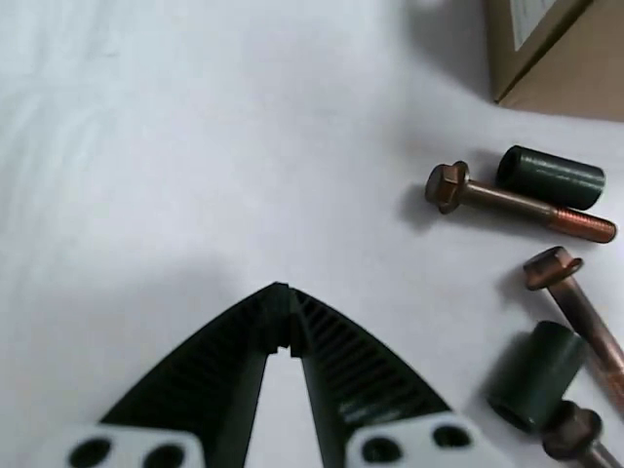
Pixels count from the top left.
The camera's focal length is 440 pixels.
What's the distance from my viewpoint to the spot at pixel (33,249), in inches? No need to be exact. 6 inches
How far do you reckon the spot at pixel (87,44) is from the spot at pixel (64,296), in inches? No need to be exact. 4 inches
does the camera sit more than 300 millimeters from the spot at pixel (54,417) no
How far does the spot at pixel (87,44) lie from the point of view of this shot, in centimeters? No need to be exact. 17 centimeters
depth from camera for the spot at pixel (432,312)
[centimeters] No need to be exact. 16 centimeters
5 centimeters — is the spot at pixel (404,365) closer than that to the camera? no
